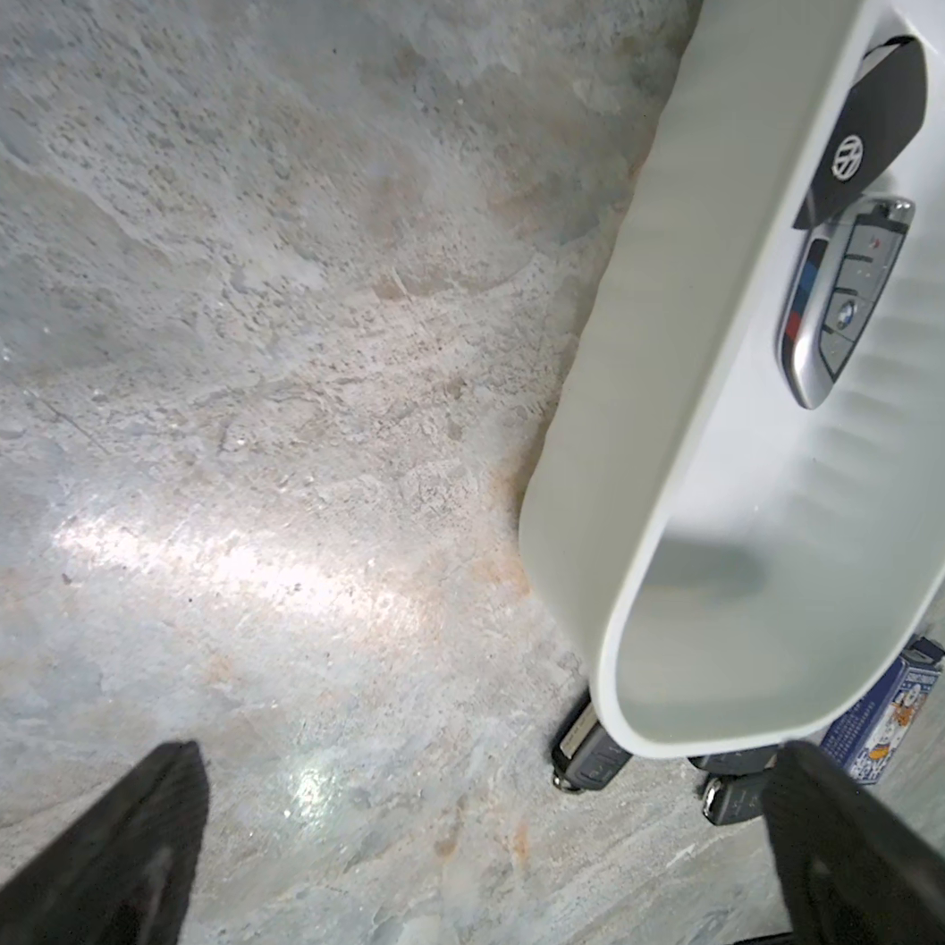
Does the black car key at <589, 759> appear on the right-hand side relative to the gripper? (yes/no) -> yes
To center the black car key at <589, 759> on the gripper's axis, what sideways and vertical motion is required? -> 4.5 cm right, then 13.8 cm down
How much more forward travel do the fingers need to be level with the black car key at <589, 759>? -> 10.0 cm
